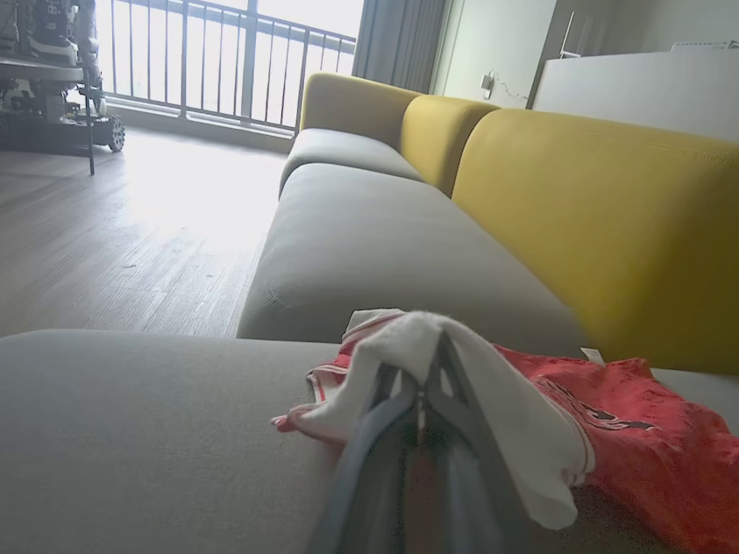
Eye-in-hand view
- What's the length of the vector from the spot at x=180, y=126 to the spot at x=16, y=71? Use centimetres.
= 157.0
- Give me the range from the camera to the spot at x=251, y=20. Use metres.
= 3.059
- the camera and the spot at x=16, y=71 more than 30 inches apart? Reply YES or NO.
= YES
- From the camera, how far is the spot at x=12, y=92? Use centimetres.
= 223.1
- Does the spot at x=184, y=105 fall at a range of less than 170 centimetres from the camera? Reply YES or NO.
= NO
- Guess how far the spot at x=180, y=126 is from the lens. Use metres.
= 3.241
